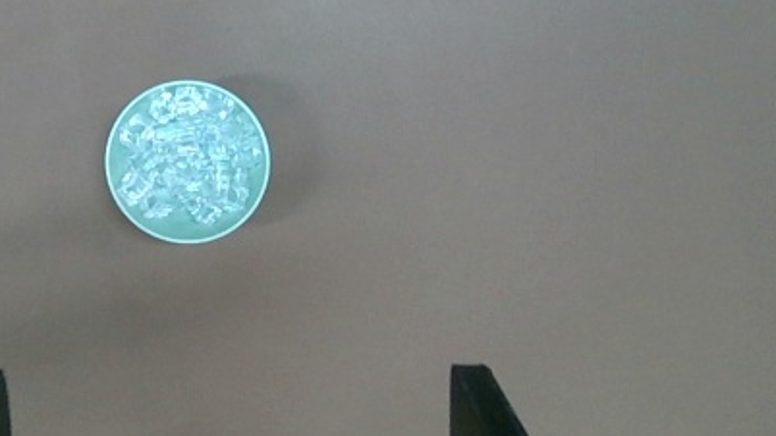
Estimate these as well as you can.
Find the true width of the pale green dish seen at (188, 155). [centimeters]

Approximately 13.5 centimeters

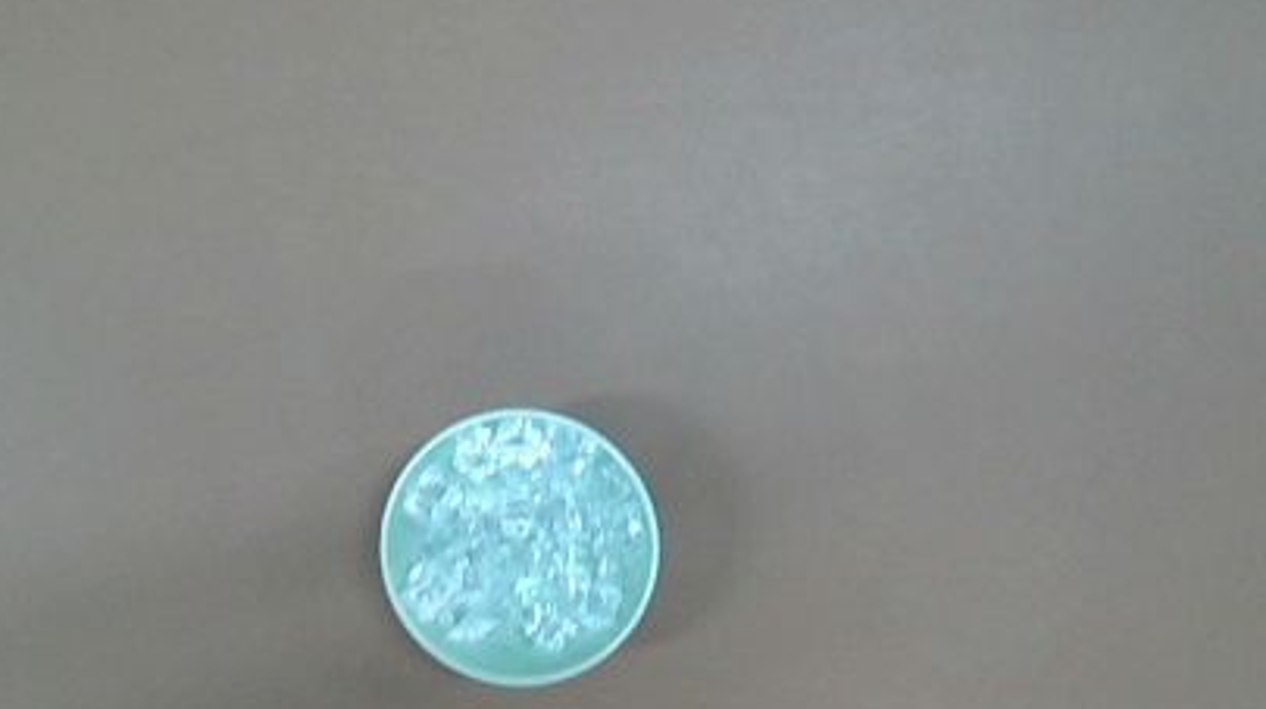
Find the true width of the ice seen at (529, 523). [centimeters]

Approximately 11.4 centimeters

